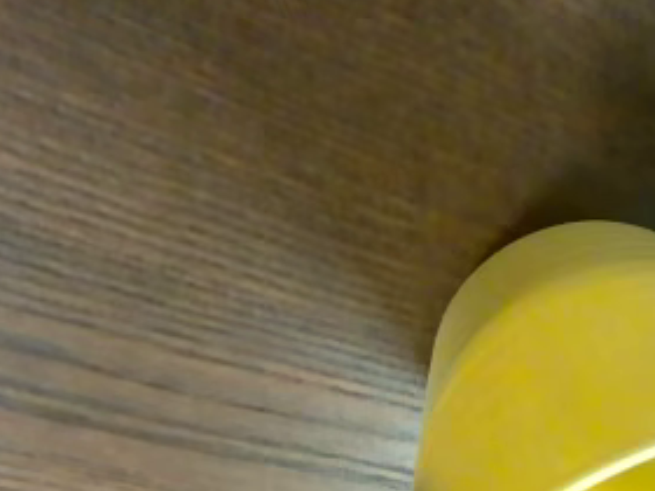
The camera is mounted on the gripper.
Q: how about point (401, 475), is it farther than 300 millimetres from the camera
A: Nope
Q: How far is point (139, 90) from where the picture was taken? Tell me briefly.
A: The depth is 129 millimetres.
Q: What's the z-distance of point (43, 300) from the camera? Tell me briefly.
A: It's 139 millimetres away.
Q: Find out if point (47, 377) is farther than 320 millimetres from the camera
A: Nope
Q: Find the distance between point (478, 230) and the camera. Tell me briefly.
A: Close to 143 millimetres.
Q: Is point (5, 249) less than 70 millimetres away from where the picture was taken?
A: Nope
